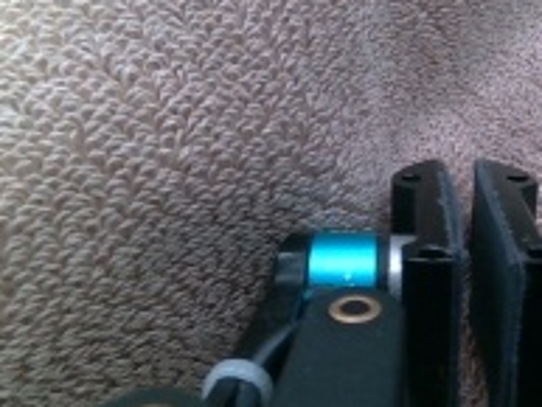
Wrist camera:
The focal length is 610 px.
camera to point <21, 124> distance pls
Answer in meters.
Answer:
Approx. 0.080 m
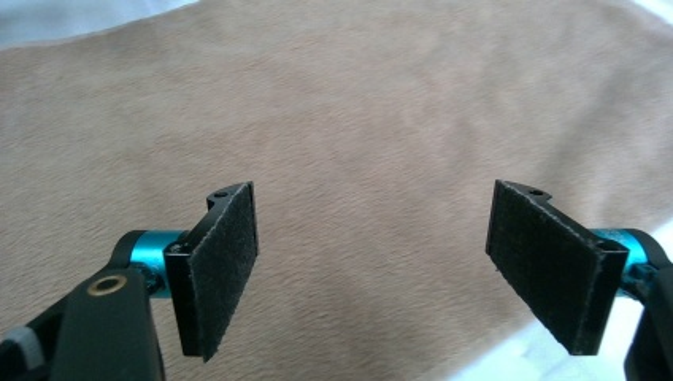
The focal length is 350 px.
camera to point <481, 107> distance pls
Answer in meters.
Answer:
Approx. 0.219 m
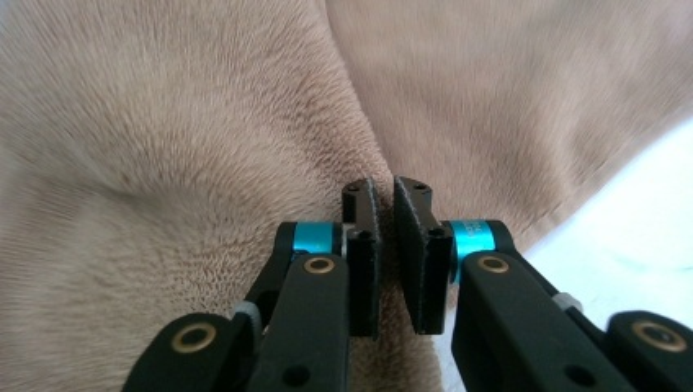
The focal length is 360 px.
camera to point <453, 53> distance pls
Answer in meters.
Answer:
Approx. 0.171 m
